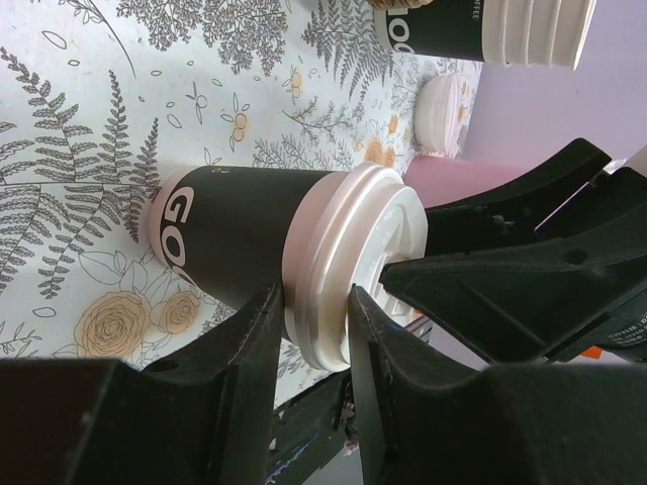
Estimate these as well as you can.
[INFO] the cup @ (237, 229) sideways correction (inches; use signs: + is right): -1.2
[INFO] the cup @ (237, 229) forward separation from the fingertips along the approach axis (inches): 1.1
